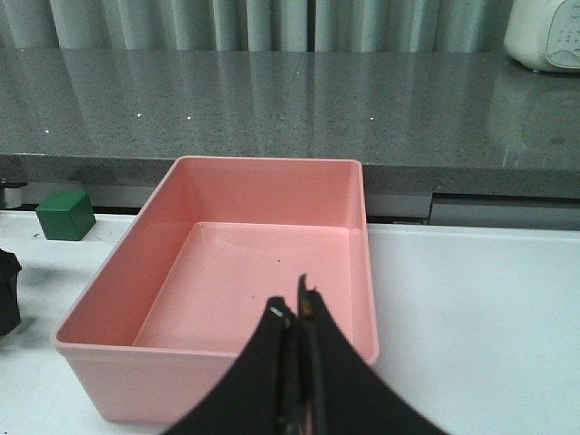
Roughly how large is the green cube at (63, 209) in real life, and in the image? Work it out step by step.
Physical span ≈ 7.2 cm
Edges: (58, 191), (73, 240)
Apparent span = √((73 - 58)² + (240 - 191)²) = 51 px
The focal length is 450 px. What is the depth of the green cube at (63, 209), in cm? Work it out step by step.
Distance = focal length · physical span / apparent span = 450 · 7.2 / 51 = 63.5 cm
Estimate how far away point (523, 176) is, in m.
0.565
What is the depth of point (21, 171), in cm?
63.6
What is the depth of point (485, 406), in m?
0.388
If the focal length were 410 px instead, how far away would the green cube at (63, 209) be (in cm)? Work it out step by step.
Distance = focal length · physical span / apparent span = 410 · 7.2 / 51 = 57.9 cm
